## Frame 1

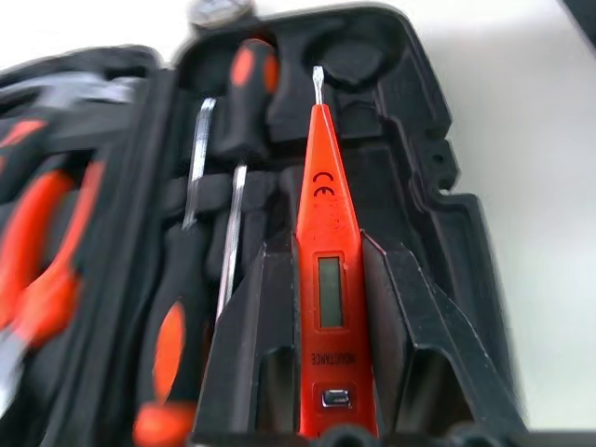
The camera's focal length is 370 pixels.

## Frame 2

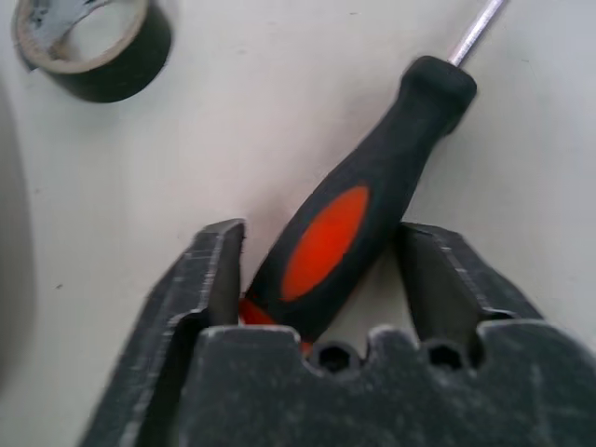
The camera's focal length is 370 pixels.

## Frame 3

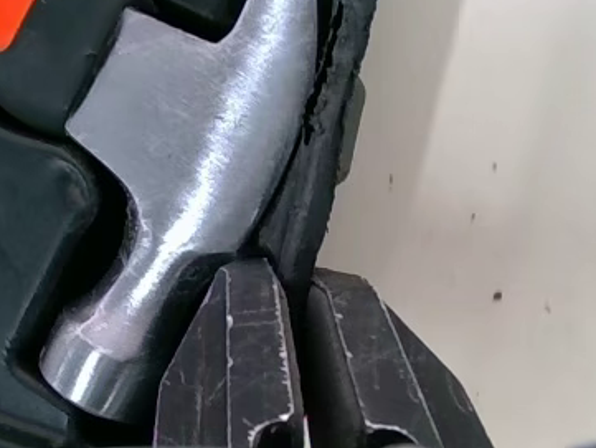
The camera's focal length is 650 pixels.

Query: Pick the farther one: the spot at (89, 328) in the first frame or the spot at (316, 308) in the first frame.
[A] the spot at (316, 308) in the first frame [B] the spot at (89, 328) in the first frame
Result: B
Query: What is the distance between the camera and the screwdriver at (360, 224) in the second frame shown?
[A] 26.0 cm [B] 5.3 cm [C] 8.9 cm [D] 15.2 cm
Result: C
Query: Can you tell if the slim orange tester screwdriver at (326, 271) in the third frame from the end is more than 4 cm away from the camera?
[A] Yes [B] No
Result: A
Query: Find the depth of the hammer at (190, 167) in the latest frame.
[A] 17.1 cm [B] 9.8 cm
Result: B
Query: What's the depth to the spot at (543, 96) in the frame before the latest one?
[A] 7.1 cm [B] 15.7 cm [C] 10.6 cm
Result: C
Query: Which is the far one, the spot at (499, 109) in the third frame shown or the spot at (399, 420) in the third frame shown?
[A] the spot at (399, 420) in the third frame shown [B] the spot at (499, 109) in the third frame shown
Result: B
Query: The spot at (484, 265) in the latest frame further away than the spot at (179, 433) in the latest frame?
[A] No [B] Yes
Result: B
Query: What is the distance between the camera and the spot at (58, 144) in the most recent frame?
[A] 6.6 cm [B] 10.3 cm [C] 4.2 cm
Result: B
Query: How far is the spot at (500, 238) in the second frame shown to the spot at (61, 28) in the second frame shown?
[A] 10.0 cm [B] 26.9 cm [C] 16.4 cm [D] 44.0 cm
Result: C
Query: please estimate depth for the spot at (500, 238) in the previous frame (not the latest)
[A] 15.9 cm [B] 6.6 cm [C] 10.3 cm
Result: C
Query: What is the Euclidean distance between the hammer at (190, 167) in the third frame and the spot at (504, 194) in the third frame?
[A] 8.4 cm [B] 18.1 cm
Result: A
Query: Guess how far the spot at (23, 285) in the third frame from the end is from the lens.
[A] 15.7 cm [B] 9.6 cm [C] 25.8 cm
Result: A
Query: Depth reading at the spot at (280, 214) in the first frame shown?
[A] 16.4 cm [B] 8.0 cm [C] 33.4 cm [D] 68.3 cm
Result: A
